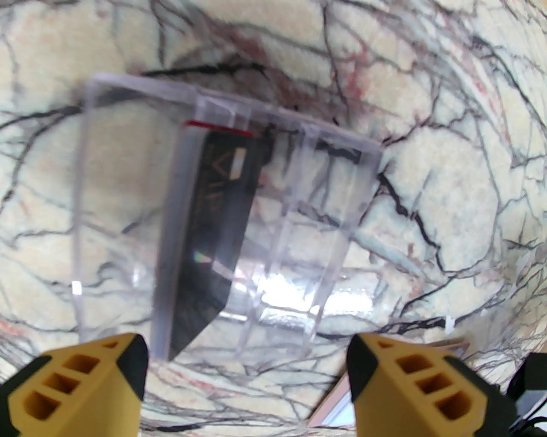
**The spot at pixel (329, 319) or the spot at pixel (286, 110): which one is nearer the camera?**
The spot at pixel (286, 110)

**distance camera the spot at pixel (351, 292)**
About 0.166 meters

**Estimate depth: the spot at pixel (137, 16).**
About 0.113 meters

